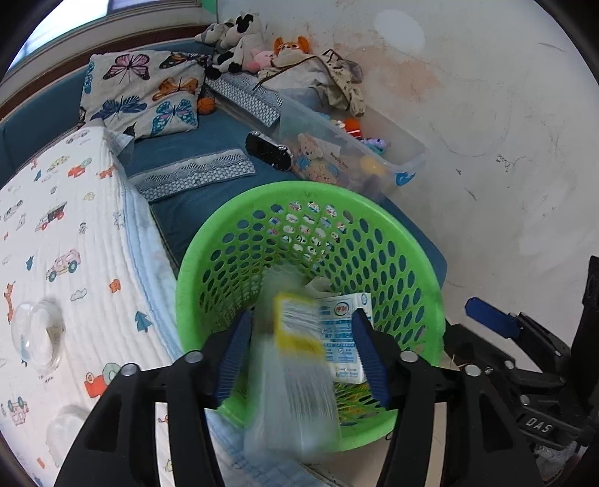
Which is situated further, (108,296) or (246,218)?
(246,218)

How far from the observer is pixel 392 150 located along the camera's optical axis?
701 millimetres

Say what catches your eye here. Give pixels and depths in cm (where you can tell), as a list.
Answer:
- printed bedspread (67, 232)
- green basket (378, 229): 27.7 cm

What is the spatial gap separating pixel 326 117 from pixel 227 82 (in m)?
0.519

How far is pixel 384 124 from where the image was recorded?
0.667 m

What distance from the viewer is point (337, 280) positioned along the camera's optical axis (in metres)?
0.368

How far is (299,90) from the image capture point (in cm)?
62.0

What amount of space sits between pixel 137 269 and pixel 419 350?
0.943ft

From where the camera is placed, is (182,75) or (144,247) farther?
(182,75)

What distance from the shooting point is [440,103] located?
1.622ft

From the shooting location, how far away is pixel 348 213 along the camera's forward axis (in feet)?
0.924

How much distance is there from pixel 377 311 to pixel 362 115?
2.233 feet

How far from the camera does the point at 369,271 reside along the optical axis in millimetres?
318

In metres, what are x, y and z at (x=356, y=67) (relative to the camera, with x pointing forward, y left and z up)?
(0.571, -0.197, 0.632)

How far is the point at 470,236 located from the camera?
64.4 centimetres

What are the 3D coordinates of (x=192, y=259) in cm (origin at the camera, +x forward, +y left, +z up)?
(17.6, 8.7, -0.3)

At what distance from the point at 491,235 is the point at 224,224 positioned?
81.5cm

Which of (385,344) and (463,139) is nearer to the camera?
(385,344)
